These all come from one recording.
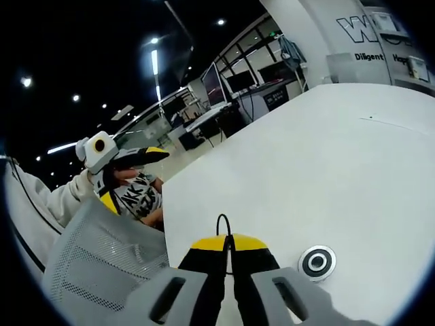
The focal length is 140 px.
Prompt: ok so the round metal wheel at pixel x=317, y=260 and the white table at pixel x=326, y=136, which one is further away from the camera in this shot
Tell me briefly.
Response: The white table sits farther back.

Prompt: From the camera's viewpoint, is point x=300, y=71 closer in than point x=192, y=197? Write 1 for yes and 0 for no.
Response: 0

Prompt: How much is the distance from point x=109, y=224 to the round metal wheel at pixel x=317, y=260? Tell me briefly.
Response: About 12.9 inches apart.

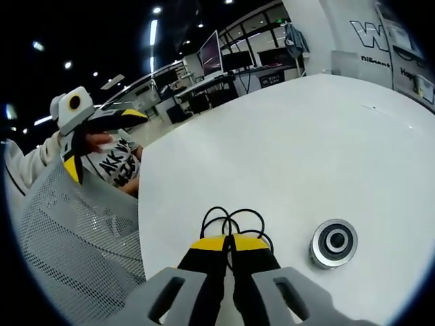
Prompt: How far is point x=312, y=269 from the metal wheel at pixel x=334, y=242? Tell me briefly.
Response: Roughly 1.1 inches.

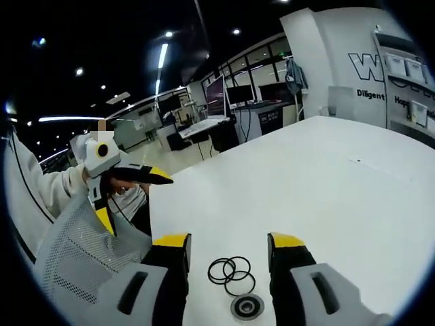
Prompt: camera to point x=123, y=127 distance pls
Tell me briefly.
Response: Looks like 164.4 inches.

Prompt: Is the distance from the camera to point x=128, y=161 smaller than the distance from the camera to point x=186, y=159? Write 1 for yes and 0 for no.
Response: 1

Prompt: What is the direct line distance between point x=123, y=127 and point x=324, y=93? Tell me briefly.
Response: Estimated: 229.4 inches.

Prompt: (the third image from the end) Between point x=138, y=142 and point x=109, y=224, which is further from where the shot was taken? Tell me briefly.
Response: Point x=138, y=142 is deeper.

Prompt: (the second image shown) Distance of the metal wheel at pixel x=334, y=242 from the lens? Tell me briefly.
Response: Estimated at 2.9 inches.

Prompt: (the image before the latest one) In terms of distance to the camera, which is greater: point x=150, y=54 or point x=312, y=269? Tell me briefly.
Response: Farther: point x=150, y=54

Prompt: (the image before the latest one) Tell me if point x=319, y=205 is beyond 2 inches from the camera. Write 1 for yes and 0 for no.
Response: 1

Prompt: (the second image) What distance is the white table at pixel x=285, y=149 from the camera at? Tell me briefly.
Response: Around 8.1 inches.

